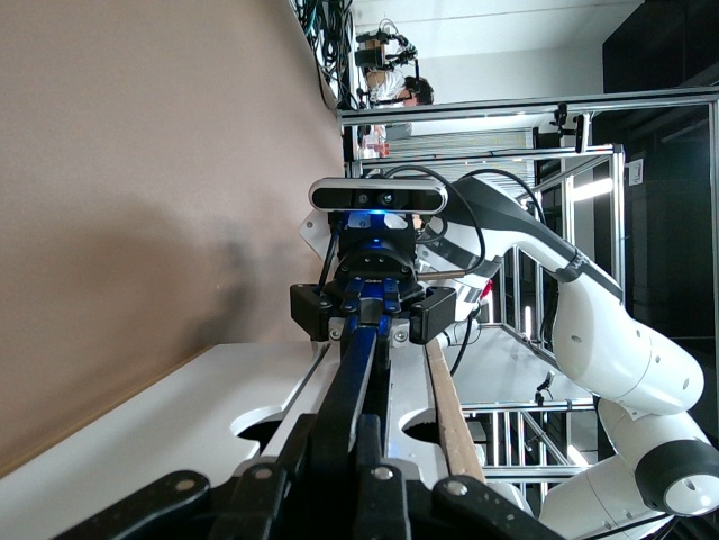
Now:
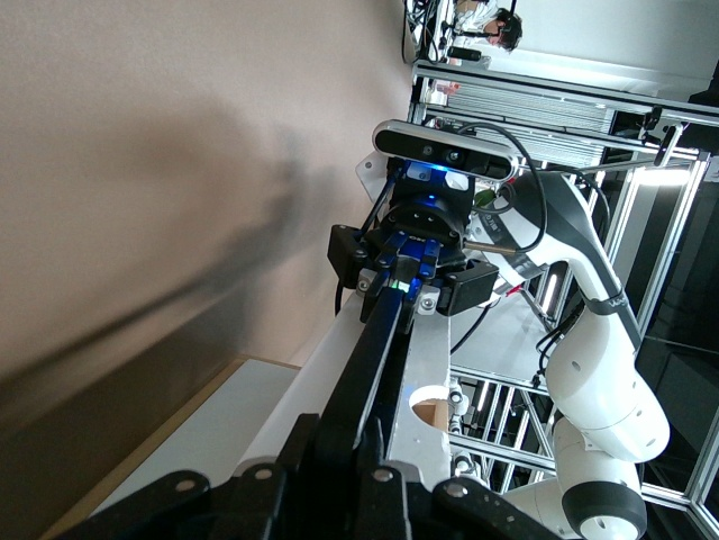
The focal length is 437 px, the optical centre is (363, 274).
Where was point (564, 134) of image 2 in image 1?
[495, 157]
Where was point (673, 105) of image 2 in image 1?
[575, 99]
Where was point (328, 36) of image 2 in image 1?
[243, 47]
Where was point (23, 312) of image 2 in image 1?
out of view
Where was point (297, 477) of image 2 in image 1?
on the gripper
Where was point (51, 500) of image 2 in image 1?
out of view
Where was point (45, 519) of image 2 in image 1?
out of view
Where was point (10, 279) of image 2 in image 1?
out of view
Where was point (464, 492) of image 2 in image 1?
on the gripper
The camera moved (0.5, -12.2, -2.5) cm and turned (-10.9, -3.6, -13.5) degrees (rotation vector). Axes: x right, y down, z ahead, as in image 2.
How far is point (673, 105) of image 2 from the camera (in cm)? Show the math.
In image 1: (575, 99)
Lens distortion: small
Without the rotation = (575, 99) rotated by (10.9, 3.6, 13.5) degrees = (682, 53)
Parallax in y = 53 − 105 = -52 px
Pixels from centre = 53 − 274 = -221 px
Depth = (focal length × move down − pixels from centre × move ahead) ÷ parallax = (437 × (-12.2) − (-221) × (-2.5)) ÷ (-52) = (-5331.4 − 552.5) ÷ (-52) = -5883.9 ÷ (-52) = 113.2 cm
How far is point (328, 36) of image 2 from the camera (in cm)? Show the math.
In image 1: (243, 47)
Lens distortion: small
Without the rotation = (243, 47) rotated by (10.9, 3.6, 13.5) degrees = (331, -90)
Parallax in y = -90 − 36 = -126 px
Pixels from centre = -90 − 274 = -364 px
Depth = (focal length × move down − pixels from centre × move ahead) ÷ parallax = (437 × (-12.2) − (-364) × (-2.5)) ÷ (-126) = (-5331.4 − 910) ÷ (-126) = -6241.4 ÷ (-126) = 49.5 cm
